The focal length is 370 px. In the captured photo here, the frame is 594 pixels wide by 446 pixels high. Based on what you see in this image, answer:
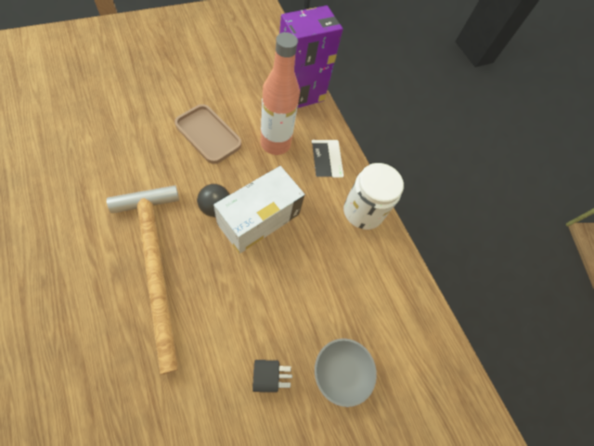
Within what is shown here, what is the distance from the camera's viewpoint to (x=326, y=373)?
0.548m

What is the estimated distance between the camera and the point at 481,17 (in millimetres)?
1898

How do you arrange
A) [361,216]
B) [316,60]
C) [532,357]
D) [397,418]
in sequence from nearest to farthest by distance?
[397,418] → [361,216] → [316,60] → [532,357]

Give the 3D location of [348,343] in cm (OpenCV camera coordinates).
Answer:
(7.8, 18.2, 55.8)

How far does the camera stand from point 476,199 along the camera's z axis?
5.434 feet

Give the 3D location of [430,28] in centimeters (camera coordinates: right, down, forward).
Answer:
(77.1, -112.5, 212.9)

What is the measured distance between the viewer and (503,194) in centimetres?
168.5

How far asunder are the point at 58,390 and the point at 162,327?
157 mm

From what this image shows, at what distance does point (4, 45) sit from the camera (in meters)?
0.741

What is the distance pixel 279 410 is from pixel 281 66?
49.5 centimetres

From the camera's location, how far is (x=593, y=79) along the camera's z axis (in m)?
2.110

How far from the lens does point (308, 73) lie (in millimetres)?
687

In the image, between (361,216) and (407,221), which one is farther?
(407,221)

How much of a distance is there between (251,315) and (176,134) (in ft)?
1.223

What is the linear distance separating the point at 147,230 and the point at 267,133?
0.264 metres

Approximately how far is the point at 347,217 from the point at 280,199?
141 mm

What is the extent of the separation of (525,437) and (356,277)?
113.2cm

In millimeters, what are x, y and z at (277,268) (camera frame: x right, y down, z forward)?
(-32, 75, 613)

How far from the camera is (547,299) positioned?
1.488 meters

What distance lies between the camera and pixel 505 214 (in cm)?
164.1

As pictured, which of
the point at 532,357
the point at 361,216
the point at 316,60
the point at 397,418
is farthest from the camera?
the point at 532,357

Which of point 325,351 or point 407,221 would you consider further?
point 407,221

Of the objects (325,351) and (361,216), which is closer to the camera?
(325,351)
